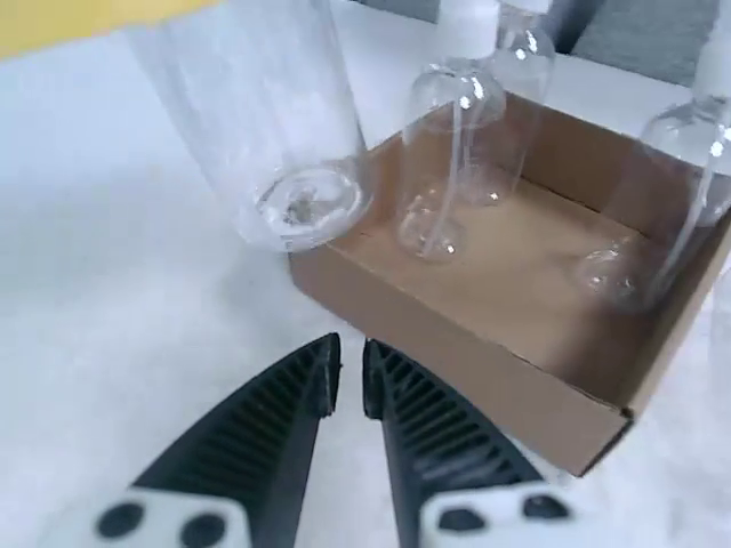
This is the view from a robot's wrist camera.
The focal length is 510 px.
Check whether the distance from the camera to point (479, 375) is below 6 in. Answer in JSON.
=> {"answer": false}
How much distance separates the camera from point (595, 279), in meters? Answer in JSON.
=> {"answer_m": 0.300}
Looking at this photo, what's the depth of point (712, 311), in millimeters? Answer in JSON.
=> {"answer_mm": 286}
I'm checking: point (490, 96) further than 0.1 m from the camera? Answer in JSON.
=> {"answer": true}
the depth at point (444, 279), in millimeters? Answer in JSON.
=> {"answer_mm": 299}
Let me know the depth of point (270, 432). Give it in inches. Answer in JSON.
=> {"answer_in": 3.9}
